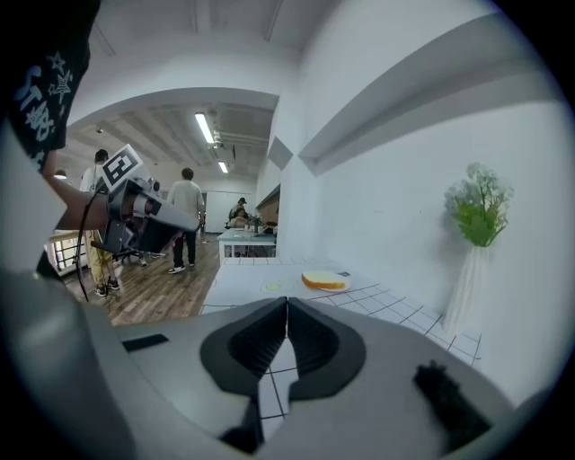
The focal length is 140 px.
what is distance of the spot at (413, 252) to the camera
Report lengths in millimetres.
Approximately 349 mm.
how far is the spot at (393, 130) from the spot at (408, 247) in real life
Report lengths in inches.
Looks like 18.1 in.
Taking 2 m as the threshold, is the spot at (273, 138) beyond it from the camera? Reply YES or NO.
NO
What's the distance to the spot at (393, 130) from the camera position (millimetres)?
It's roughly 391 mm from the lens.
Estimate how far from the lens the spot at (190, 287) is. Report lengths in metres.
I'd say 1.440 m.
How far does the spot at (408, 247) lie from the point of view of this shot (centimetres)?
37.0 cm or so.
